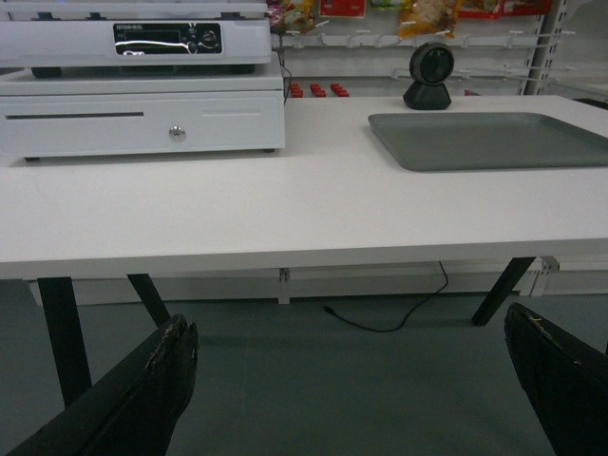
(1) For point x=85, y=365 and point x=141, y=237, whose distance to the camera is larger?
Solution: That's point x=85, y=365.
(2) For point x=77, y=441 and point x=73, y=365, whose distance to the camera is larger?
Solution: That's point x=73, y=365.
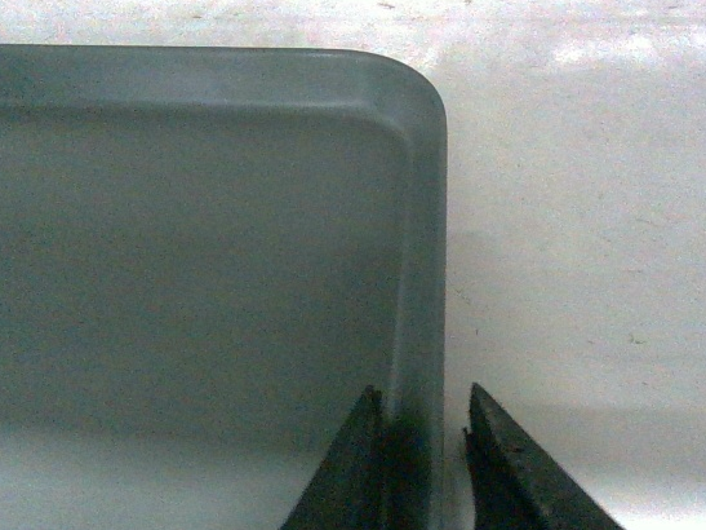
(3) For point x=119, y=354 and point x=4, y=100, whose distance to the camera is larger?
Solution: That's point x=4, y=100.
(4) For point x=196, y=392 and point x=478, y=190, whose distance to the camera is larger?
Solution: That's point x=478, y=190.
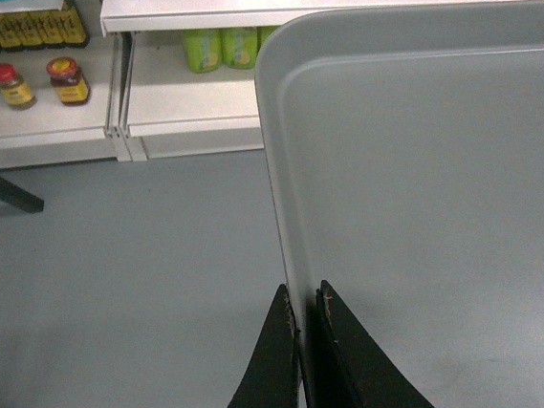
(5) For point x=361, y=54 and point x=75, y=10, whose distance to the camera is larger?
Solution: That's point x=75, y=10.
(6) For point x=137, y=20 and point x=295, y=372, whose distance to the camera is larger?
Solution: That's point x=137, y=20.
